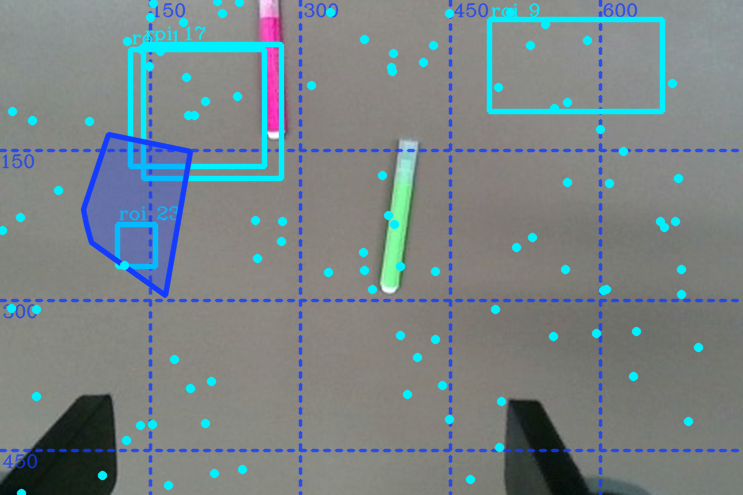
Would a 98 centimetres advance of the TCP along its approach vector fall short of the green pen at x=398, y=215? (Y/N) N
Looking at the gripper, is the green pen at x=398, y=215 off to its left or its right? Right
